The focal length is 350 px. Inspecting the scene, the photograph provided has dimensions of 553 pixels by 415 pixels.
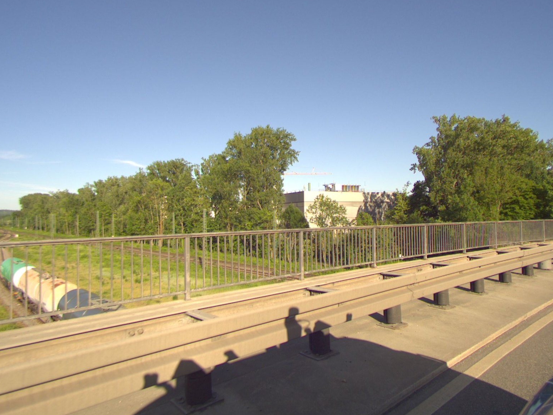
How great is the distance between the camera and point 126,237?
482 cm

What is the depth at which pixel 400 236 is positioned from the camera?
9354mm

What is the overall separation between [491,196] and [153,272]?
58539 millimetres

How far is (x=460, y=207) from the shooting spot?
62589mm

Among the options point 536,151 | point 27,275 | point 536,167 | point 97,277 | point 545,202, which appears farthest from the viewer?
point 536,151

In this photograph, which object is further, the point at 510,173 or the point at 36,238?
the point at 510,173

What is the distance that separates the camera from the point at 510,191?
57.1 meters

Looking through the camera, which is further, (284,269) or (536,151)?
(536,151)

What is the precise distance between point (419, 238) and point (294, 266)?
59.7 metres

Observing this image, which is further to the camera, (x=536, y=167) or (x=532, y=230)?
(x=536, y=167)

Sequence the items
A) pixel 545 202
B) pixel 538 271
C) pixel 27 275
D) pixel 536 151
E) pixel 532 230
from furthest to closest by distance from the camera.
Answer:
1. pixel 536 151
2. pixel 545 202
3. pixel 27 275
4. pixel 532 230
5. pixel 538 271

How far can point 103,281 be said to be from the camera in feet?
172

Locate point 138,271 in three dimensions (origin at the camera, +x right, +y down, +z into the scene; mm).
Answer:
(-24521, 10801, 62470)

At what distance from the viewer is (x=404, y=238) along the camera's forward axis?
9.53 meters

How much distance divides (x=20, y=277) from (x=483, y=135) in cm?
8864

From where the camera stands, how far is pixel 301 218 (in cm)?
7963

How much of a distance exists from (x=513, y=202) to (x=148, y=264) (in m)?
67.3

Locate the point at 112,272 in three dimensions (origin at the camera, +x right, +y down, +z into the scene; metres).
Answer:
(-28.81, 10.97, 61.96)

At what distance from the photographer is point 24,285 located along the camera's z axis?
37531 mm

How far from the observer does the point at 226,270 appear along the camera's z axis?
63506 mm

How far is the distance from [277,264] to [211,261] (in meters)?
16.6

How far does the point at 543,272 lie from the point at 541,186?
69.4m

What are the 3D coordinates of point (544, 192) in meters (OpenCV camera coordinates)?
(48.04, -2.52, 63.89)
